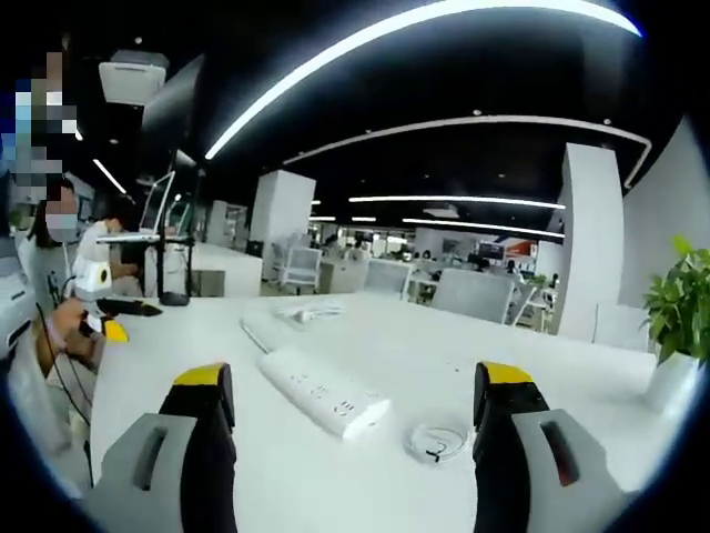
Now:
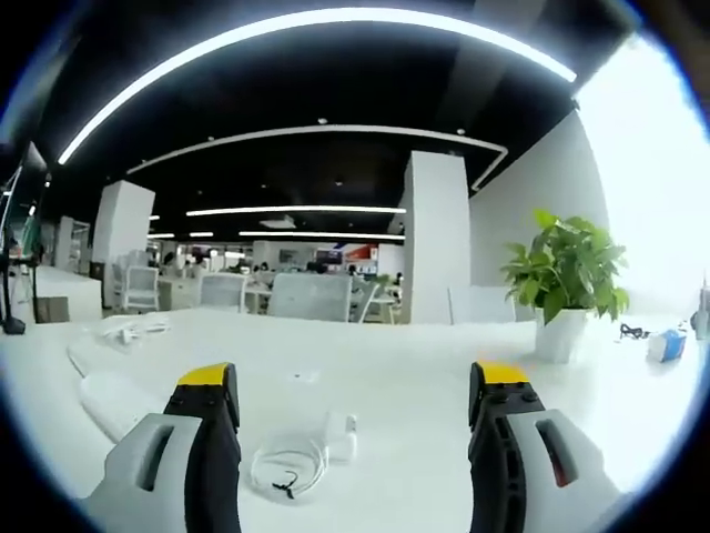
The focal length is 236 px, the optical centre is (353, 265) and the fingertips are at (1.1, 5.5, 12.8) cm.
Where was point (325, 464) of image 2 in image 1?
[468, 442]
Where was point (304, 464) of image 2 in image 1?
[452, 439]
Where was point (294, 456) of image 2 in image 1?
[446, 433]
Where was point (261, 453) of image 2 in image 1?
[422, 426]
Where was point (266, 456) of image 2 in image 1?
[425, 429]
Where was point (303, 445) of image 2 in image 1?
[455, 426]
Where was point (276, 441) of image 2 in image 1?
[436, 419]
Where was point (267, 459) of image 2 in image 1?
[426, 431]
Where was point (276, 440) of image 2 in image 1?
[436, 418]
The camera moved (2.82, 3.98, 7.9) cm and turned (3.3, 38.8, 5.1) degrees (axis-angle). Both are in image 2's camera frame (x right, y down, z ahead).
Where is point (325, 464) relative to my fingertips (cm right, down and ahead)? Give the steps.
Same point in image 1: (468, 442)
Lens distortion: too large to triangulate
Estimated depth ≈ 15.2 cm
Right of the camera ≈ -2.5 cm
Down from the camera ≈ 17.7 cm
Offset = (right, down, depth) − fingertips = (-2.5, 17.7, 15.2) − (1.1, 5.5, 12.8) = (-3.6, 12.2, 2.4) cm
Would the fingertips close on that exact spot? no
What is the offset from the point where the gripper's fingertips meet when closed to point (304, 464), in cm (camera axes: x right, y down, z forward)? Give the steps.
Same point in image 1: (452, 439)
Lens distortion: too large to triangulate
Estimated depth ≈ 15.0 cm
Right of the camera ≈ -4.4 cm
Down from the camera ≈ 17.7 cm
Offset = (right, down, depth) − fingertips = (-4.4, 17.7, 15.0) − (1.1, 5.5, 12.8) = (-5.5, 12.2, 2.2) cm
Would the fingertips close on that exact spot? no
